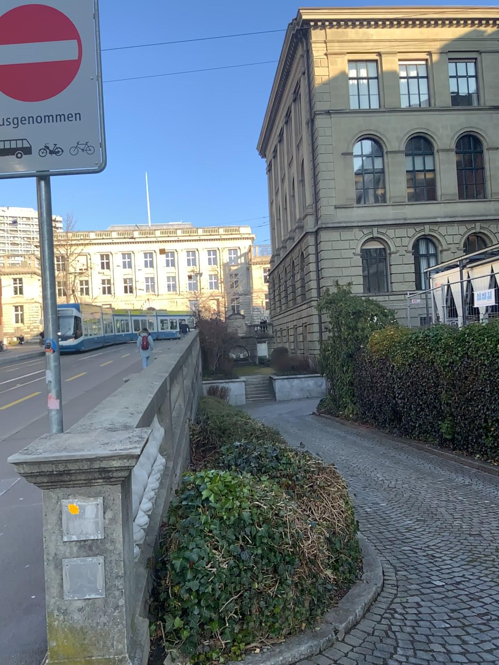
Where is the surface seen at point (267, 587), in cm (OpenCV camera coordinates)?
(10, 141, 299)

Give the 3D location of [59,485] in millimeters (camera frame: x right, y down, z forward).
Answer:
(-786, 670, 2312)

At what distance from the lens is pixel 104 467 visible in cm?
230

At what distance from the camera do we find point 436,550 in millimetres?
4844

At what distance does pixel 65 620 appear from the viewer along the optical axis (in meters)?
2.32

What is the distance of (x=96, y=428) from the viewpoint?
2.68m

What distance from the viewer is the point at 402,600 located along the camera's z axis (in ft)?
12.7

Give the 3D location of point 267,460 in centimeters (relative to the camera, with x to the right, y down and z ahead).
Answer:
(16, 112, 462)

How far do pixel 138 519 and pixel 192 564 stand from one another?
0.46 meters

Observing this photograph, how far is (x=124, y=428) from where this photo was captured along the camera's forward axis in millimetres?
2664

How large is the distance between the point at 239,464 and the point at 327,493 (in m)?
0.77

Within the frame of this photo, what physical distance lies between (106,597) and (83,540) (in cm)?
26

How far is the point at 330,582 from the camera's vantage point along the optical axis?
142 inches

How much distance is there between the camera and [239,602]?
9.43 feet

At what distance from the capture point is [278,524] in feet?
10.3
